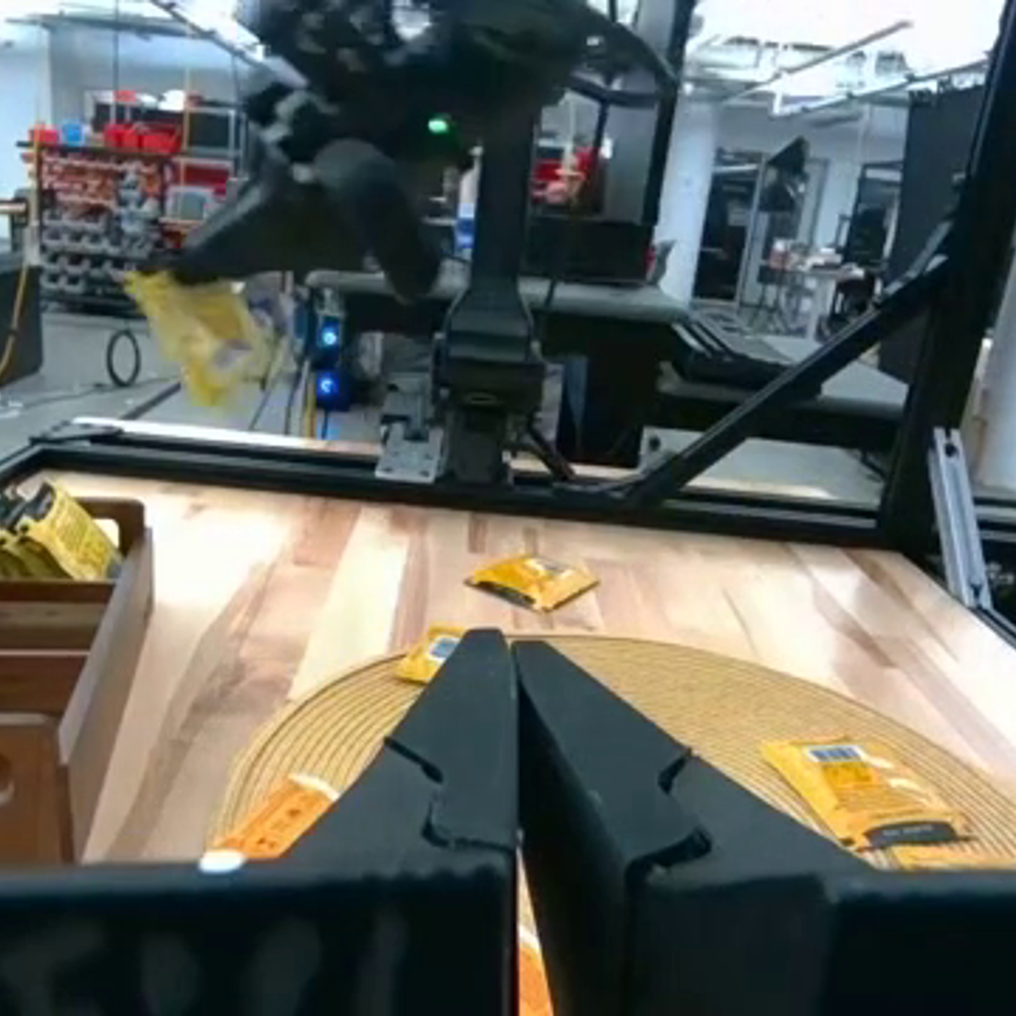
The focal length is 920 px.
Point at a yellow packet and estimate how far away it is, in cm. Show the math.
Location: (531, 579)
Edges: (481, 569), (579, 593)
Size in pixels = sqrt((579 - 481)**2 + (593 - 569)**2) = 101 px
Physical size ~ 7.1 cm
Depth = focal length * physical size / size in pixels = 920 * 7.1 / 101 = 64.7 cm
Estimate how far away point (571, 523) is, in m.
0.757
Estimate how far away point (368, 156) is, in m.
0.387
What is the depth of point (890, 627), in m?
0.621
